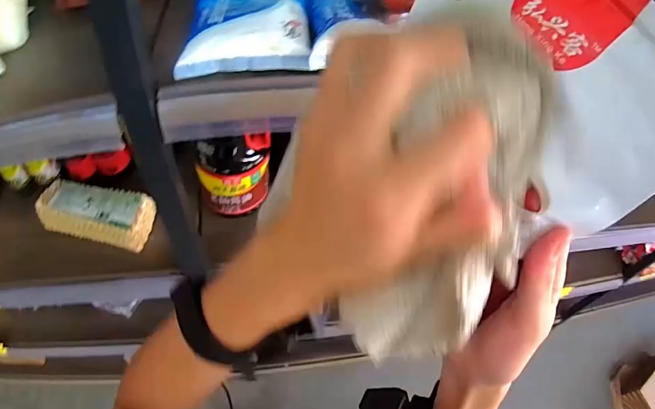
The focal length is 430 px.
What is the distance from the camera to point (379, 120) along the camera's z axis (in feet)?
0.449

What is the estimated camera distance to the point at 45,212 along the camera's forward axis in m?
0.579

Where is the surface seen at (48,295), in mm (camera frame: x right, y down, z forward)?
(-686, 192, 848)

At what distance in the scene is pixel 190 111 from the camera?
14.02 inches

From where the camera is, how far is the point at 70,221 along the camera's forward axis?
59.1cm

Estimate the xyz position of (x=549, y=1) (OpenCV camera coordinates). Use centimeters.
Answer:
(8.6, -8.6, 14.1)

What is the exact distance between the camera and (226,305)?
0.220 m

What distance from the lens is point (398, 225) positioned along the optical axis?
0.488 ft

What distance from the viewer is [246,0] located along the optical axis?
1.259ft

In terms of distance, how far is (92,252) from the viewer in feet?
2.469

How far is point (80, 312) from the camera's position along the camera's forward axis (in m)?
0.949
